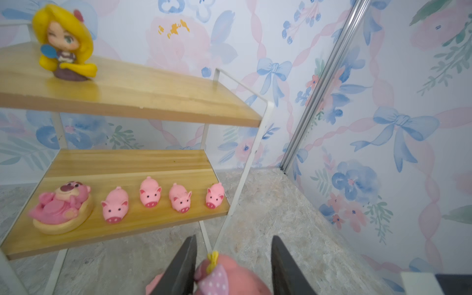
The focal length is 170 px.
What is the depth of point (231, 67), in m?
0.52
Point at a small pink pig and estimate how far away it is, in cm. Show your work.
Pixel: (115, 204)
Opposite edges: (106, 197), (125, 214)
Size in pixels = √((125 − 106)² + (214 − 197)²) = 25 px
True size ≈ 3.6 cm
Distance from the camera = focal length × true size / size in pixels = 170 × 3.6 / 25 = 24.5 cm
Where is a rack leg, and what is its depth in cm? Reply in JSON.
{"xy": [54, 274], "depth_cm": 29.3}
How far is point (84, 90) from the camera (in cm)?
15.5
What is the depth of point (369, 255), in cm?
55.6
